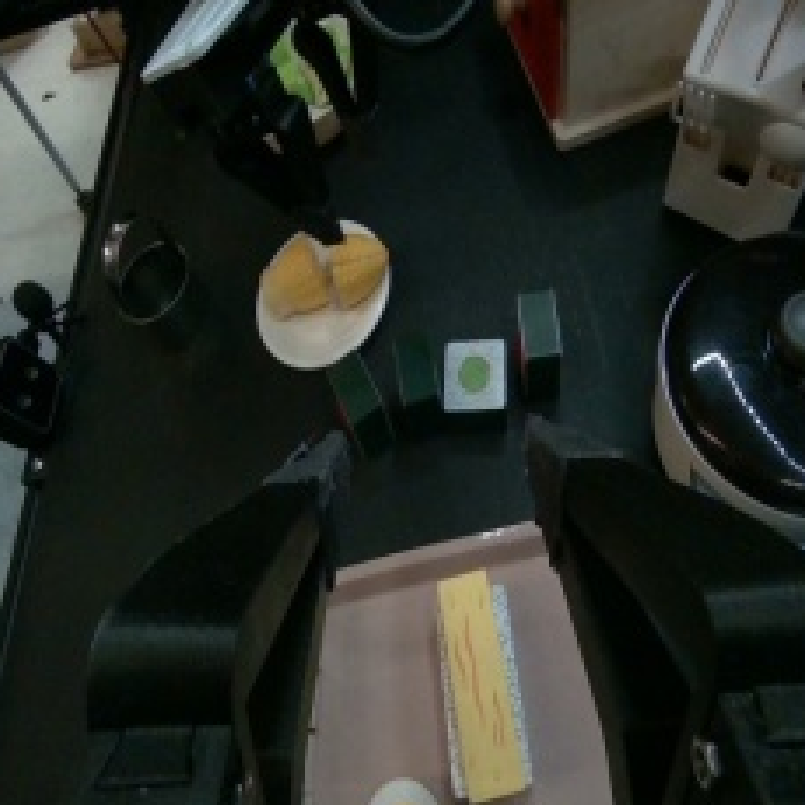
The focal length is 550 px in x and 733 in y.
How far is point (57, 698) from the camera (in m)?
0.320
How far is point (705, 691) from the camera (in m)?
0.075
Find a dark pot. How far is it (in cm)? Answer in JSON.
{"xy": [785, 365], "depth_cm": 23.9}
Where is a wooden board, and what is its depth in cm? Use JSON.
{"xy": [470, 656], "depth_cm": 25.3}
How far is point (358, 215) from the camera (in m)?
0.431
